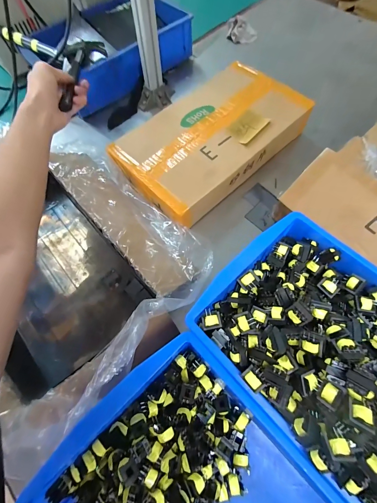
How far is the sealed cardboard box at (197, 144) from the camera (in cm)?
47.8
